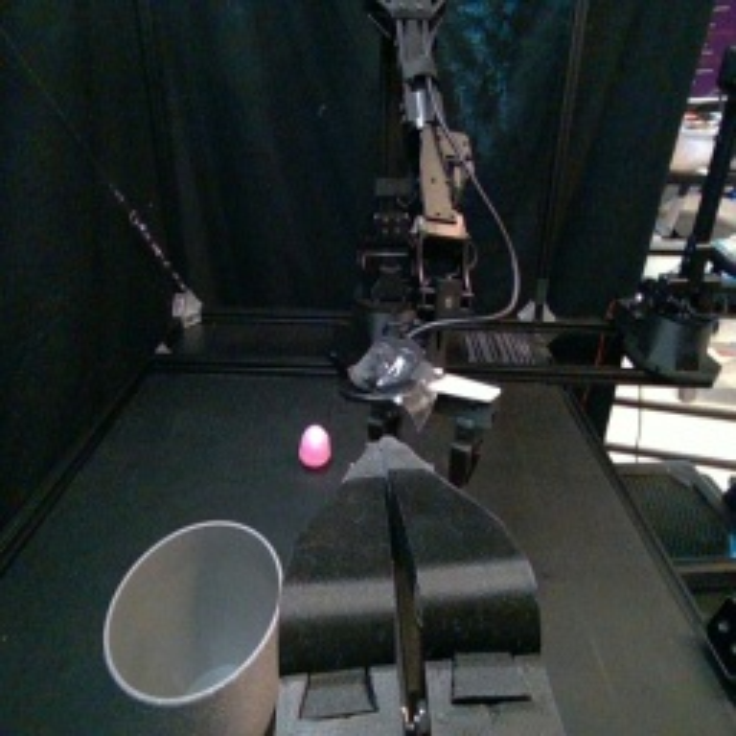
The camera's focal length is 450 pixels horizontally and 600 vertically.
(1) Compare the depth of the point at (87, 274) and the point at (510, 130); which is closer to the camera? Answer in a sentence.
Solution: Between the point at (87, 274) and the point at (510, 130), the lens is nearest to the point at (87, 274).
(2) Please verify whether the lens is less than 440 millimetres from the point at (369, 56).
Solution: No
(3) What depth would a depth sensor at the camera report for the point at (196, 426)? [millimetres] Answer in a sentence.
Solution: The depth of the point at (196, 426) is 740 millimetres.
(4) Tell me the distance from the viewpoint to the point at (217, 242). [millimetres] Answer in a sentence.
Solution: From the lens, the point at (217, 242) is about 1062 millimetres away.
